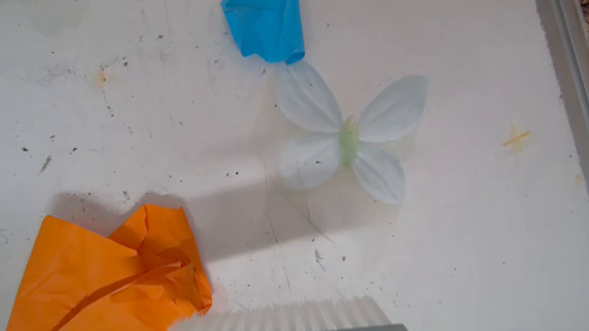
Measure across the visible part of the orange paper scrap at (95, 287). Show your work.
Physical size ≈ 10.3 cm
Edge pixels: (20, 283), (211, 295)
Size in pixels = √((211 − 20)² + (295 − 283)²) = 191 px
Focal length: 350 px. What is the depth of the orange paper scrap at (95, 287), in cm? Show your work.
Distance from the camera = focal length × physical size ÷ size in pixels = 350 × 10.3 ÷ 191 = 18.9 cm
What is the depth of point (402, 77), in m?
0.244
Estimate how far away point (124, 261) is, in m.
0.196
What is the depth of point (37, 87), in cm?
21.4
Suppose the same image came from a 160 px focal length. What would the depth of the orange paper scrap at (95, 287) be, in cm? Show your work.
Distance from the camera = focal length × physical size ÷ size in pixels = 160 × 10.3 ÷ 191 = 8.6 cm
